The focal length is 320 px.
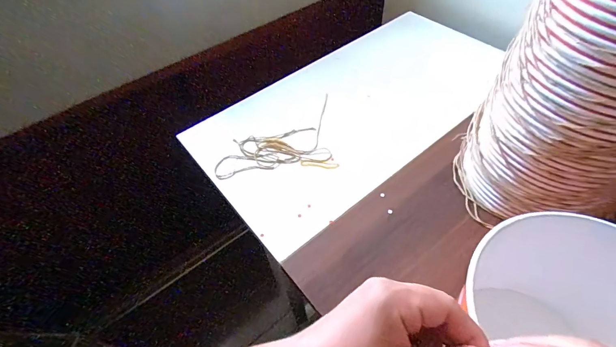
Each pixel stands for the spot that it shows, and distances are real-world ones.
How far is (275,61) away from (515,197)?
650 mm

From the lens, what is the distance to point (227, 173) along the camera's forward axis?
479 mm

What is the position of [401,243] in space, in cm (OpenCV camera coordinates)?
(11.4, 8.5, 39.6)

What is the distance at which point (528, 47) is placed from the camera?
30.2cm

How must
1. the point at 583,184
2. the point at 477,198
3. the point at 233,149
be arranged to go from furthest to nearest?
1. the point at 233,149
2. the point at 477,198
3. the point at 583,184

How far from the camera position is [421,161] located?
47.3cm

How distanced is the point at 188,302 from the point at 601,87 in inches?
16.75

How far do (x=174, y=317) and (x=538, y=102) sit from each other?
413 millimetres

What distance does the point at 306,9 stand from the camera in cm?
83.9

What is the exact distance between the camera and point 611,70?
0.25 m

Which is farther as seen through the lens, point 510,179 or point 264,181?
point 264,181

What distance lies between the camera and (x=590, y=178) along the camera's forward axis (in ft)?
1.02

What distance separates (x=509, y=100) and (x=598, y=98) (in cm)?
8.1

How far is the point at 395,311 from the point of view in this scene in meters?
0.18

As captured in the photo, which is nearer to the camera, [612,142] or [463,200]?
[612,142]

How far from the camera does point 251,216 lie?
16.87 inches

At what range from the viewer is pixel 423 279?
1.202 ft

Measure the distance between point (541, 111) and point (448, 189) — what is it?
0.527 ft

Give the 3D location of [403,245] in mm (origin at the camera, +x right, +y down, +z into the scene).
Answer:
(116, 87, 394)

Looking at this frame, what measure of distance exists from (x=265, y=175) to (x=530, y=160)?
0.32m

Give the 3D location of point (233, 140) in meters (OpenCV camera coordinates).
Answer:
(-0.120, -0.054, 0.525)

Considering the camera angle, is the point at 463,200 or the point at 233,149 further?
the point at 233,149

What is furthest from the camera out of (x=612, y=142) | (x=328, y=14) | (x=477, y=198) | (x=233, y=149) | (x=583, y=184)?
(x=328, y=14)
